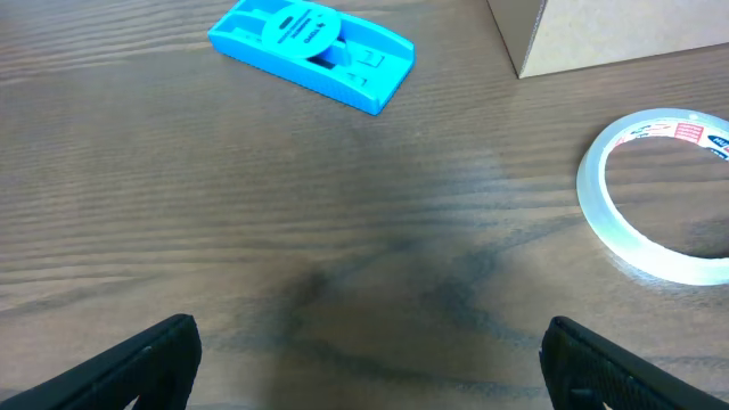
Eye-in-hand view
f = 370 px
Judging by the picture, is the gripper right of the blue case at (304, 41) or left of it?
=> right
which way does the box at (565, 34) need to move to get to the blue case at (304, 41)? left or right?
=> left
